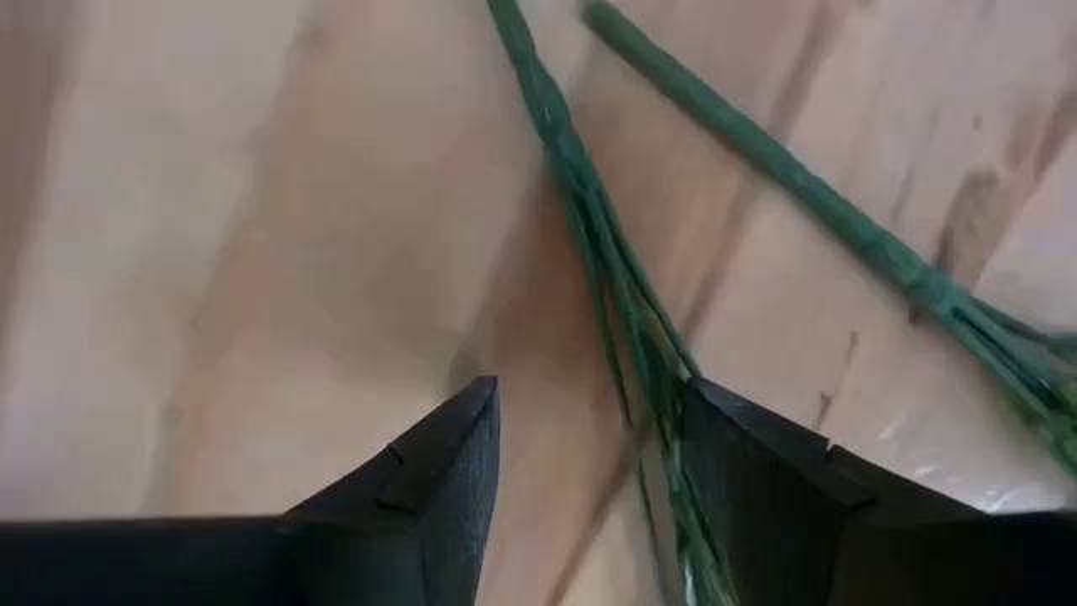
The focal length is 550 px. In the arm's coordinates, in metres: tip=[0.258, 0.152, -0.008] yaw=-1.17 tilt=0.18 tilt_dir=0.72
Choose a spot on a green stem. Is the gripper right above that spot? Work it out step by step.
Green stem: pixel (628, 308)
Where the gripper would land: (598, 395)
Error right in the image ≈ 0.006 m
Error up in the image ≈ 0.018 m
Image right, in the arm's axes = (cos(yaw), sin(yaw)) = (cos(-1.17), sin(-1.17)) = (0.390, -0.921)
Image up, in the arm's axes = (-sin(yaw), cos(yaw)) = (0.921, 0.390)
Move = error right × image right + error up × image up = 0.006 × (0.390, -0.921) + 0.018 × (0.921, 0.390) = (0.019, 0.001) m
Goal = tip + move = (0.258, 0.152) + (0.019, 0.001) = (0.277, 0.153) m
Distance to move = √(0.019² + 0.001²) = 0.019 m
Lined up (within 0.02 m)? 0.019 < 0.02, so yes
